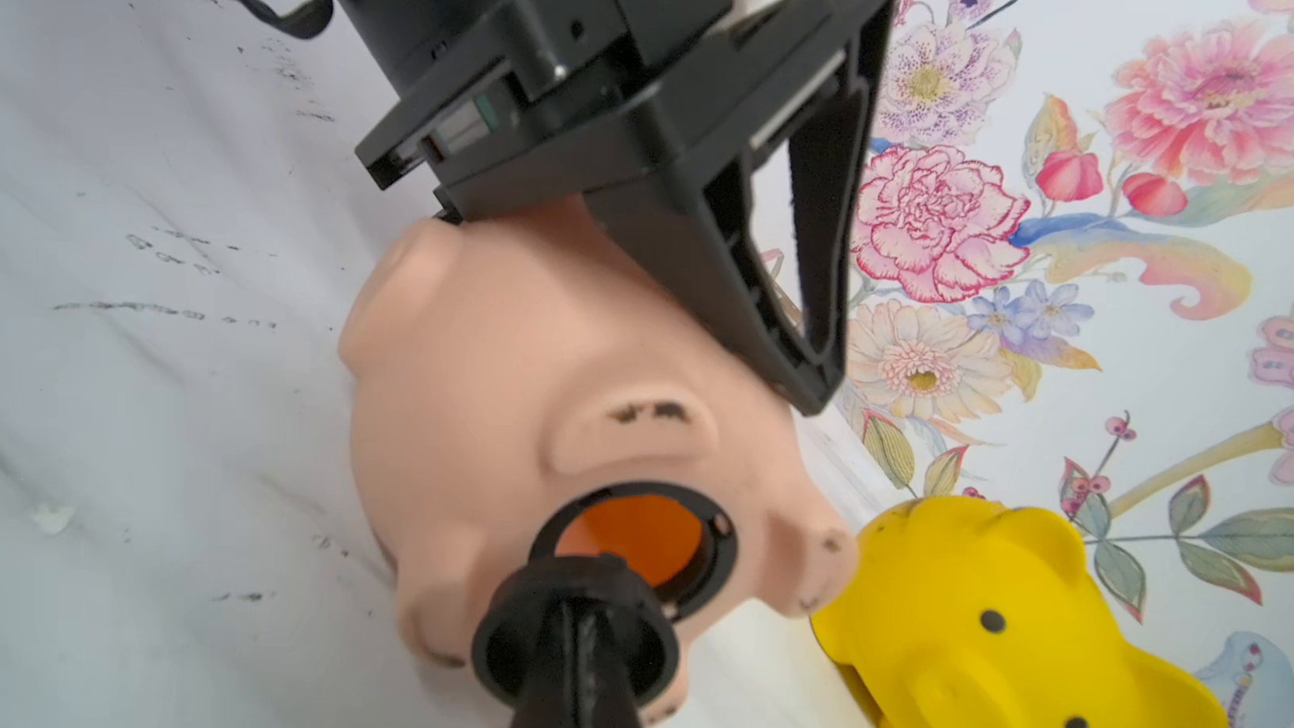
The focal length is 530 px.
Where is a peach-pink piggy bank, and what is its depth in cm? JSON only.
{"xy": [560, 425], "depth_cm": 8.5}
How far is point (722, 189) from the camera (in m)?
0.080
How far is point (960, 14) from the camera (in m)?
0.481
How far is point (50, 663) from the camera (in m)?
0.090
